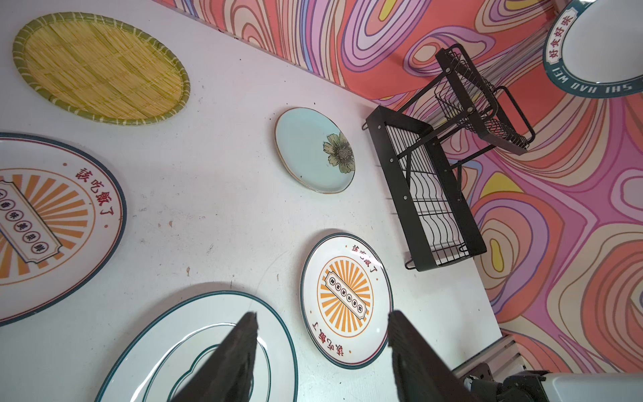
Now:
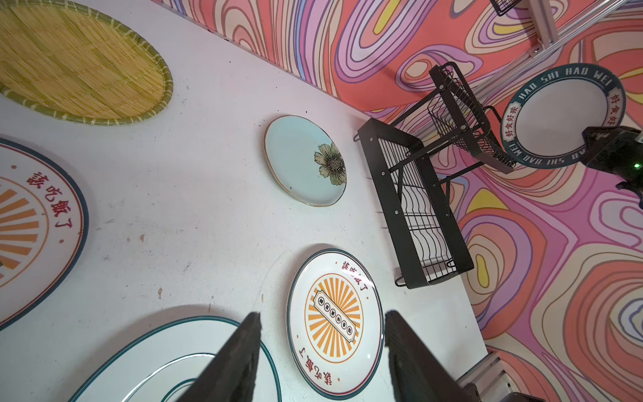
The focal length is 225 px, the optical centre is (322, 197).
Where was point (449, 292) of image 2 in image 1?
[461, 276]
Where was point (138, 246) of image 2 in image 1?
[167, 230]
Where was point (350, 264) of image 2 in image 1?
[359, 248]
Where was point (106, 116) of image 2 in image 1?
[135, 117]
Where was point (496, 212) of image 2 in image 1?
[511, 196]
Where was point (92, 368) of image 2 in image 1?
[137, 331]
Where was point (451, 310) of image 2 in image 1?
[463, 293]
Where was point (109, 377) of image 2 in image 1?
[151, 337]
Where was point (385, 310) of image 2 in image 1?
[395, 291]
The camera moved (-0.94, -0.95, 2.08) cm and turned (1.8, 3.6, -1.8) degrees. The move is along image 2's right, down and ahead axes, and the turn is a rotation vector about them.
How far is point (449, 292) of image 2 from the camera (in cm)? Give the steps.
Same point in image 1: (461, 276)
Lens distortion: small
With the camera's turn undone = (461, 276) rotated by (-1.8, -3.6, 1.8) degrees = (441, 285)
Parallax in x = 441 - 449 = -8 px, too small to triangulate
Depth: about 61.9 cm
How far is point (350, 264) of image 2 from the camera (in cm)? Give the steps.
Same point in image 1: (359, 248)
Lens distortion: small
With the camera's turn undone = (359, 248) rotated by (-1.8, -3.6, 1.8) degrees = (343, 256)
Parallax in y = 256 - 264 = -8 px, too small to triangulate
Depth: about 42.5 cm
